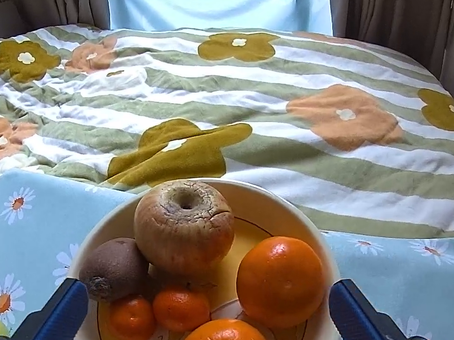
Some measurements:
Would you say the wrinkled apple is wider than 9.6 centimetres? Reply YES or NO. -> NO
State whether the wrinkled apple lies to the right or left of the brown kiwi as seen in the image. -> right
